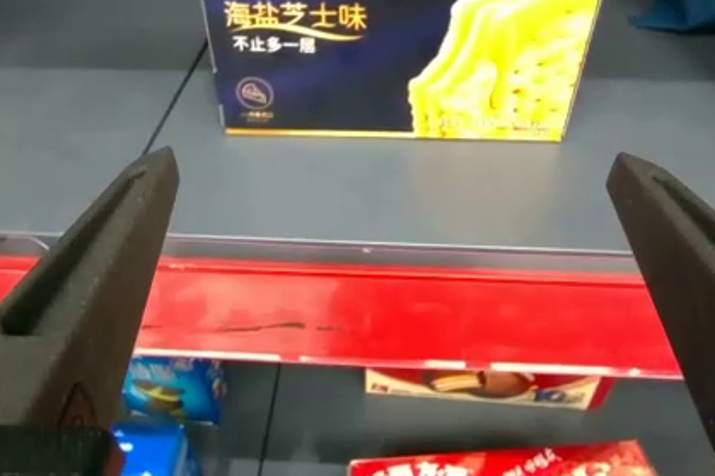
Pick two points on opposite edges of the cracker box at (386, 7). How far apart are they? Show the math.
Physical size: about 16.2 cm
Opposite edges: (203, 4), (596, 11)
Size in pixels = sqrt((596 - 203)^2 + (11 - 4)^2) = 393 px
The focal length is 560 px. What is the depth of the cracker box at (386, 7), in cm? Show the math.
Depth = focal length * physical size / size in pixels = 560 * 16.2 / 393 = 23.1 cm
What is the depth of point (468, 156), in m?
0.260
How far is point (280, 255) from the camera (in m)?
0.216
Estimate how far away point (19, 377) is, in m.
0.066
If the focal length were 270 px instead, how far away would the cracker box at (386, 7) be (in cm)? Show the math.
Depth = focal length * physical size / size in pixels = 270 * 16.2 / 393 = 11.1 cm
